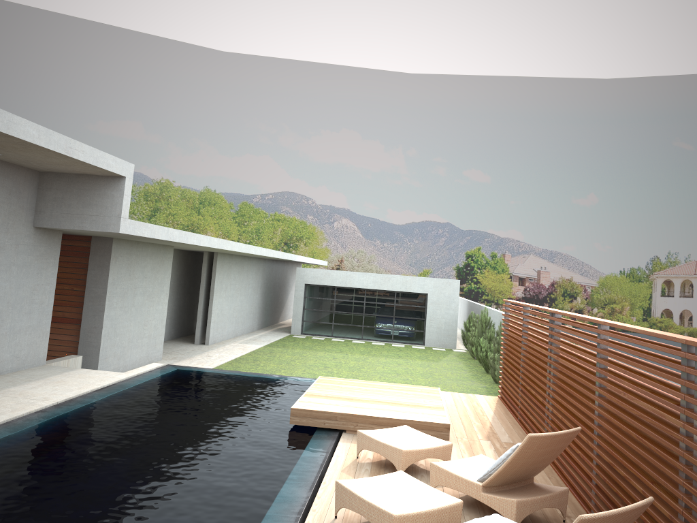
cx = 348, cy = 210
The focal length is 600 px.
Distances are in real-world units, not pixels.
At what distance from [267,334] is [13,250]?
15.5 m

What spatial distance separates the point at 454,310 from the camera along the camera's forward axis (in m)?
24.5

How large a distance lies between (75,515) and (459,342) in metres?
23.6

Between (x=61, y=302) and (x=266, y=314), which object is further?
(x=266, y=314)

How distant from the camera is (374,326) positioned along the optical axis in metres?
24.8

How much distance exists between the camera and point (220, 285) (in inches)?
791

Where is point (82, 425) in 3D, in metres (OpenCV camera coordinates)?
(-3.09, 2.50, 6.99)

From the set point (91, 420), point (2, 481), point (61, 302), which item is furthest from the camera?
point (61, 302)

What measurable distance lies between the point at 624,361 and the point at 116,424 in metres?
5.65

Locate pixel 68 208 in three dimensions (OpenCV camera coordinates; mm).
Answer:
(-4594, -37, 9866)

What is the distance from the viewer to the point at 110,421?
7269mm

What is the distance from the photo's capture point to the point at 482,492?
5104mm

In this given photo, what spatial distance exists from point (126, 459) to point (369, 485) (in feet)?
8.50

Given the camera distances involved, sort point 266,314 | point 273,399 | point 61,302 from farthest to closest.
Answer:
point 266,314, point 61,302, point 273,399

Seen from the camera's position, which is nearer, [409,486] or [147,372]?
[409,486]

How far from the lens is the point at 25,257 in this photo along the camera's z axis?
384 inches

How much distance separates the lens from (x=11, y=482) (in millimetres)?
5132

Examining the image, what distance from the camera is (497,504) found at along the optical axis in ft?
16.3

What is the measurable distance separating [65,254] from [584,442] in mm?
11053

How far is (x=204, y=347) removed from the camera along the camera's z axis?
18637mm

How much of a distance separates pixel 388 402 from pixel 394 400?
148mm

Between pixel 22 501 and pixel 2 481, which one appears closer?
pixel 22 501

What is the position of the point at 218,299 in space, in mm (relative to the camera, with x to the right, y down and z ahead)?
(-4311, 2919, 19892)
